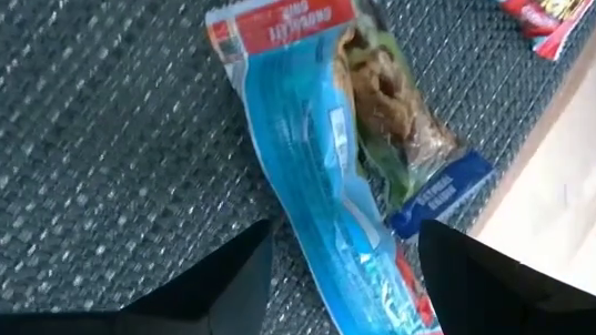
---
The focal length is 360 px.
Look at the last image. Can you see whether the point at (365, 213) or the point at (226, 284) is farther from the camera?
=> The point at (365, 213) is farther.
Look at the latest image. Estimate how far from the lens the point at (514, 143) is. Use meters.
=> Looks like 0.163 metres.
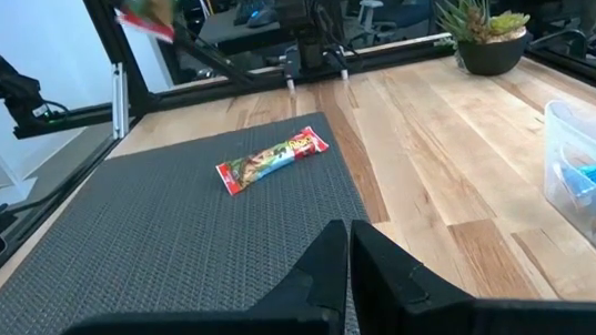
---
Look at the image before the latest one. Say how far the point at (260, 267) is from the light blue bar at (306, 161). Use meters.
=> About 0.035 metres apart.
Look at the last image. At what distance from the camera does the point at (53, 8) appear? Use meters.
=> Approximately 2.971 metres.
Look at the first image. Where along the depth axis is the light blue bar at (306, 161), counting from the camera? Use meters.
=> The light blue bar at (306, 161) sits about 0.107 metres away.
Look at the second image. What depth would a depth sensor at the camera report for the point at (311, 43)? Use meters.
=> 0.689 metres, roughly.
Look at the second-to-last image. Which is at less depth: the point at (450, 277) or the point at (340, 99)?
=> That's the point at (450, 277).
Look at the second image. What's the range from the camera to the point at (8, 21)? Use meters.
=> 2.686 metres from the camera.
